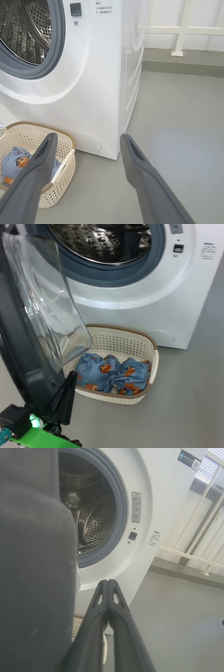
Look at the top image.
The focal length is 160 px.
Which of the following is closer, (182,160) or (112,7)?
(112,7)

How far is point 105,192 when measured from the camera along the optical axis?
0.465 meters

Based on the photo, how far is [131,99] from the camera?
1.910 ft

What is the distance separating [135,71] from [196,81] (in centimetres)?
57.4

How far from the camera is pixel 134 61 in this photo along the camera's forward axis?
478 mm

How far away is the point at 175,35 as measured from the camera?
105.9cm

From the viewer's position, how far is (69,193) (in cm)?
45.6

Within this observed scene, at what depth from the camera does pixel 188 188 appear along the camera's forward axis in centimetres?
48.6

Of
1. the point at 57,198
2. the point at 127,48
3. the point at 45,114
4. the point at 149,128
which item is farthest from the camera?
the point at 149,128

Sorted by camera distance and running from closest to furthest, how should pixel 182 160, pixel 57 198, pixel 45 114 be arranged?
pixel 57 198 < pixel 45 114 < pixel 182 160

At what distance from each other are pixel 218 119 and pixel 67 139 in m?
0.615

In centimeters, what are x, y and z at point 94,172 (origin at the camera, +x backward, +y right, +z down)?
(-51.5, -5.8, 19.4)

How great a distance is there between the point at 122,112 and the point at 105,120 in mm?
62

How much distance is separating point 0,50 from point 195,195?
2.286ft

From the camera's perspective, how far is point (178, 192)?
476 millimetres

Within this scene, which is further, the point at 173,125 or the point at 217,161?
the point at 173,125

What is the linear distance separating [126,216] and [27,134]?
1.320 ft

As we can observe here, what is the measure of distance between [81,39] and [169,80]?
0.771 metres

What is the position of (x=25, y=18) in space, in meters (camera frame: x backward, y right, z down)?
(-0.556, -0.325, -0.355)

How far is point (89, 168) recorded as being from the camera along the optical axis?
0.526 meters

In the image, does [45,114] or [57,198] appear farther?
[45,114]

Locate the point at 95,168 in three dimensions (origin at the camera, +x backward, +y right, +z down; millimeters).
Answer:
(-527, -55, 187)

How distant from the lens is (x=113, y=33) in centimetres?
28.7
